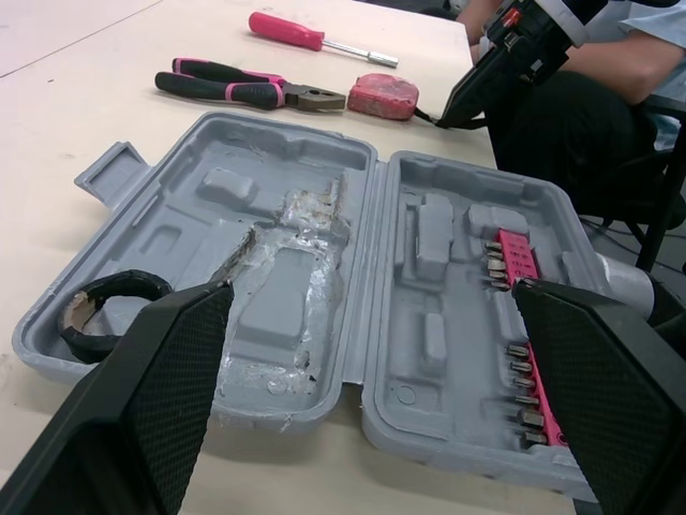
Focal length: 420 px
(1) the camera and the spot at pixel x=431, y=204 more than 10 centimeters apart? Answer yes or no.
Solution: yes
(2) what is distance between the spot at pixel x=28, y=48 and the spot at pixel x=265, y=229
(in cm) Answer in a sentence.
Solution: The Euclidean distance from the spot at pixel x=28, y=48 to the spot at pixel x=265, y=229 measures 32.0 centimeters.
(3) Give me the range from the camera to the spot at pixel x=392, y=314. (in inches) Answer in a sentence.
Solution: Along the camera's viewing axis, the spot at pixel x=392, y=314 is 7.6 inches out.
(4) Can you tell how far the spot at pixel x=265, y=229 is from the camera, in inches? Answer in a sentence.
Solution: The spot at pixel x=265, y=229 appears at a camera distance of 9.0 inches.
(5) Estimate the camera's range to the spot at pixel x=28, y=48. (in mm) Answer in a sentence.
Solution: The estimated depth of the spot at pixel x=28, y=48 from the camera is 372 millimeters.
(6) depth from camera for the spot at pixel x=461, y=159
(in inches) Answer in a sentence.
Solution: Relative to the camera, the spot at pixel x=461, y=159 sits at a depth of 13.2 inches.
